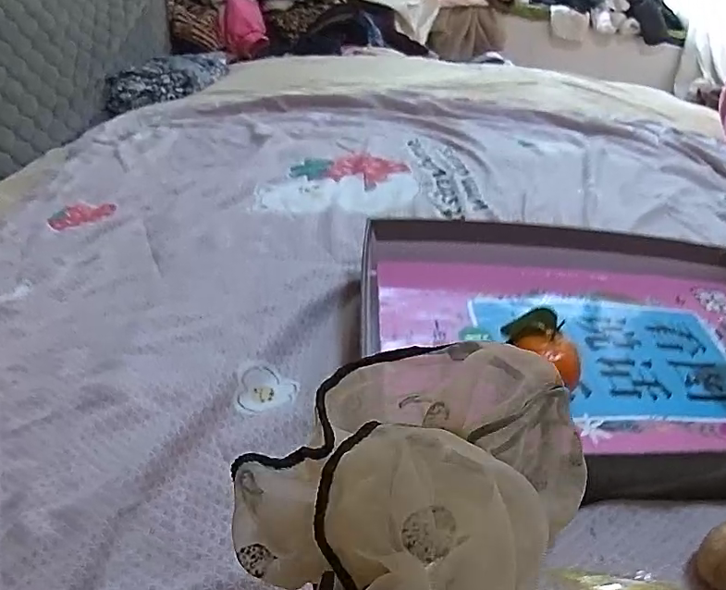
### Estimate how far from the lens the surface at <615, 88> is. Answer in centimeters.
137.9 centimeters

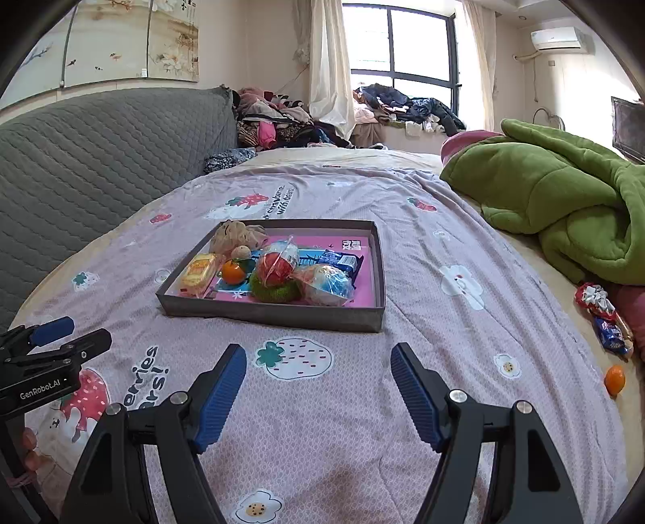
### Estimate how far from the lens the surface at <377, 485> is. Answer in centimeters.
13.1 centimeters

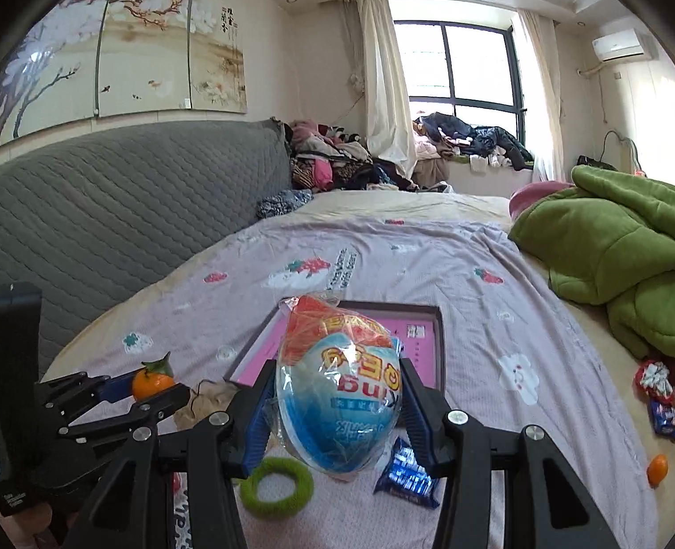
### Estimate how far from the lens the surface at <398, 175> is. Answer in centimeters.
220.6 centimeters

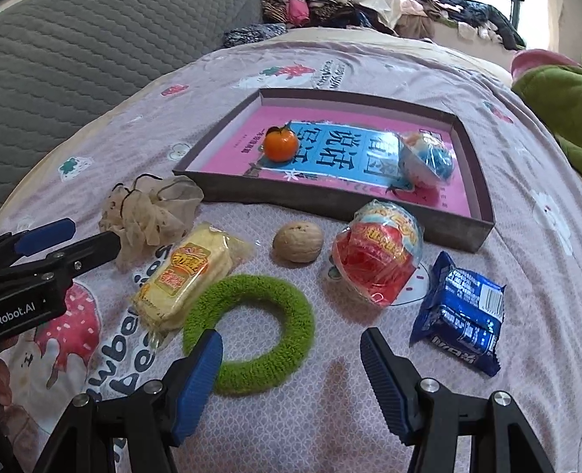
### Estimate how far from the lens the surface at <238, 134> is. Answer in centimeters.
33.2 centimeters

